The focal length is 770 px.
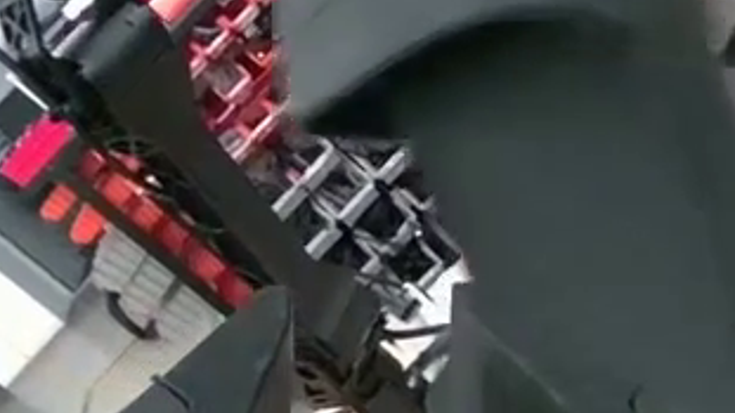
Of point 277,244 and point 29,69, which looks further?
point 277,244

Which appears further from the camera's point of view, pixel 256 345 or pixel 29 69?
pixel 29 69

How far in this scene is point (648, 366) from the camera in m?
0.172

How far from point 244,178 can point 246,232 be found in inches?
1.51

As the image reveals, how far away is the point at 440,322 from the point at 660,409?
0.648 metres

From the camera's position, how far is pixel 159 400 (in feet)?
0.227

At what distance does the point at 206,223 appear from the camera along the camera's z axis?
53.1 centimetres

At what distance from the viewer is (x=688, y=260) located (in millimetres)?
164

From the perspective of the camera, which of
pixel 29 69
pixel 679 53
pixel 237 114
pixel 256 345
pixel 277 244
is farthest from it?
pixel 237 114

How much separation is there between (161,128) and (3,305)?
4318 mm

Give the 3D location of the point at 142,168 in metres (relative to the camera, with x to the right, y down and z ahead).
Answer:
(-0.152, -0.026, 0.504)

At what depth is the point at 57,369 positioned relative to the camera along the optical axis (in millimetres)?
4220

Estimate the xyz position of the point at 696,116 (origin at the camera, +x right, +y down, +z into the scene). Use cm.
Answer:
(6.5, -1.8, 15.8)

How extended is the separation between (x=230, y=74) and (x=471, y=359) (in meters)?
2.090

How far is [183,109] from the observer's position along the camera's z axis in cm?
48.9

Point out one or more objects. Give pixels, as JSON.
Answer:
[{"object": "black slide", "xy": [551, 64]}]

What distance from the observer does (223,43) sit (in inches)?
81.91

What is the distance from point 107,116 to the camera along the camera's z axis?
46.2cm
